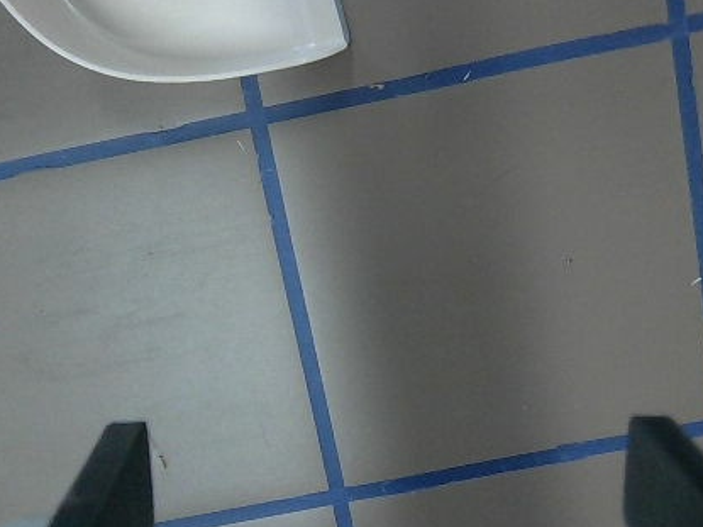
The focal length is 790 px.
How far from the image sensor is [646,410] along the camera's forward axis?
1.595ft

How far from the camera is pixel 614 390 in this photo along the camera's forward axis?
0.48 m

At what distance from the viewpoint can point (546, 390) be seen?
482 mm

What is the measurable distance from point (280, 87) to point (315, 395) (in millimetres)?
184

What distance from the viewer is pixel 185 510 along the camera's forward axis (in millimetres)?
497

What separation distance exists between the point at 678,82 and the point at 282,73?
8.73 inches

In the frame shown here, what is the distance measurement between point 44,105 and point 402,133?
8.01 inches

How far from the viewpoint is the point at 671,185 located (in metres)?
0.46

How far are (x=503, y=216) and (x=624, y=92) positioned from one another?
0.313 ft

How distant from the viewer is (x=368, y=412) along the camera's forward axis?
1.588 ft

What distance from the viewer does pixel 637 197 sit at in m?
0.46

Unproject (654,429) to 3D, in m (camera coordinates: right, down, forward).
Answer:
(0.051, 0.028, 0.136)

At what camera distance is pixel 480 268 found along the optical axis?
0.47 m

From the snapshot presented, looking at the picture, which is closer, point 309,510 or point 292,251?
point 292,251

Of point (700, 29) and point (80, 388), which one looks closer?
point (700, 29)

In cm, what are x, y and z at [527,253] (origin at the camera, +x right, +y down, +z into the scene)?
(10.2, -0.6, 46.4)

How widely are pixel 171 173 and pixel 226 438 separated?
6.47 inches

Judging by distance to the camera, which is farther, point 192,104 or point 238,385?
point 238,385

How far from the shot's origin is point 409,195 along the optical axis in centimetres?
45.5

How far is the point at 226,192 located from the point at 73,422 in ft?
0.56

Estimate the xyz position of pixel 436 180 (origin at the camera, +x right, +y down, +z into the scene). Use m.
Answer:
(0.048, -0.048, 0.454)
